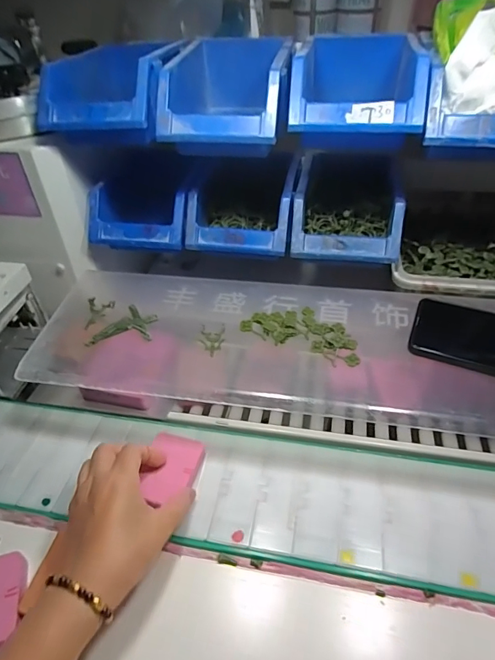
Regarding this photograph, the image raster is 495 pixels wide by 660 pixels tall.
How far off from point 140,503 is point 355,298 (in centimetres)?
29.9

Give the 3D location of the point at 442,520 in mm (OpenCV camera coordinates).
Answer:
(174, 170, 386)

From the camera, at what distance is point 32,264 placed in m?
0.562

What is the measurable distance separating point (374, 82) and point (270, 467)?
451 mm

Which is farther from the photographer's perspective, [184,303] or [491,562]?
[184,303]

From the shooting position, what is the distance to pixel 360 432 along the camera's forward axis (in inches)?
18.65

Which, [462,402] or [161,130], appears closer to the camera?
[161,130]

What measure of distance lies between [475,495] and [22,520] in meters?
0.427

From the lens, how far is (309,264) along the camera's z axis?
70.4cm

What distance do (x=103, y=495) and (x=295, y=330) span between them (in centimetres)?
22.7

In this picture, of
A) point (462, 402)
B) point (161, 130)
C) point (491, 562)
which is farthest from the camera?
point (462, 402)

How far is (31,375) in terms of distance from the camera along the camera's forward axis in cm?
43.4

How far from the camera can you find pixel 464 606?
34.4cm

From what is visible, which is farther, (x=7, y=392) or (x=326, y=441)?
(x=7, y=392)

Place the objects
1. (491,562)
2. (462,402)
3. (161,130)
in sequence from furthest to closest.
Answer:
1. (462,402)
2. (161,130)
3. (491,562)

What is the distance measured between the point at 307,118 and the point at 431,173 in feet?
1.266

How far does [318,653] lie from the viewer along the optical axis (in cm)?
32.4

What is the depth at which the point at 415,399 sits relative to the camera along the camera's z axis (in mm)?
492

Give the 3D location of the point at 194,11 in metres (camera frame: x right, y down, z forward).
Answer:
(-0.059, -0.357, 0.483)

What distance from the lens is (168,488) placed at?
1.319 ft

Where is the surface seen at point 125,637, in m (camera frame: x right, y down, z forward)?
(-0.096, 0.242, 0.339)

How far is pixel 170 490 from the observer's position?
1.316 ft

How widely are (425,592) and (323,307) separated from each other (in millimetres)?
273
